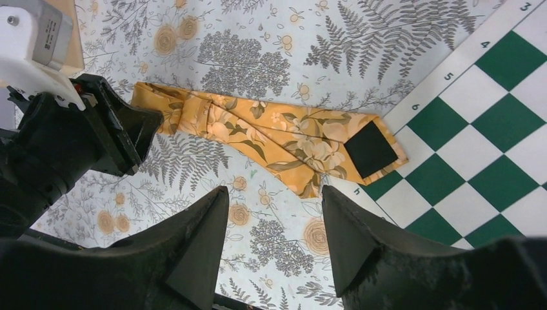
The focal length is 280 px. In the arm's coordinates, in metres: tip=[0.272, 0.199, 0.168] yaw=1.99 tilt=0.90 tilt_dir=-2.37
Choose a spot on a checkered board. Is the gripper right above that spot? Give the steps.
Checkered board: pixel (464, 196)
Spot straight below the gripper: (336, 168)
Error right in the picture ≈ 0.117 m
Error up in the picture ≈ -0.023 m
Picture right, in the arm's axes = (cos(yaw), sin(yaw)) = (cos(1.99), sin(1.99)) = (-0.407, 0.913)
Picture up, in the arm's axes = (-sin(yaw), cos(yaw)) = (-0.913, -0.407)
Move = error right × picture right + error up × picture up = 0.117 × (-0.407, 0.913) + (-0.023) × (-0.913, -0.407) = (-0.027, 0.116) m
New position = tip + move = (0.272, 0.199) + (-0.027, 0.116) = (0.245, 0.315) m
Distance to move = √((-0.027)² + 0.116²) = 0.119 m
Lined up (within 0.02 m)? 0.119 ≥ 0.02, so no
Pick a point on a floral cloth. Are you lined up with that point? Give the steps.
Floral cloth: pixel (291, 137)
Spot straight below the gripper: (336, 168)
Error right in the picture ≈ -0.051 m
Error up in the picture ≈ 0.034 m
Picture right, in the arm's axes = (cos(yaw), sin(yaw)) = (cos(1.99), sin(1.99)) = (-0.407, 0.913)
Picture up, in the arm's axes = (-sin(yaw), cos(yaw)) = (-0.913, -0.407)
Move = error right × picture right + error up × picture up = -0.051 × (-0.407, 0.913) + 0.034 × (-0.913, -0.407) = (-0.010, -0.060) m
New position = tip + move = (0.272, 0.199) + (-0.010, -0.060) = (0.262, 0.139) m
Distance to move = √((-0.010)² + (-0.060)²) = 0.061 m
Lined up (within 0.02 m)? 0.061 ≥ 0.02, so no
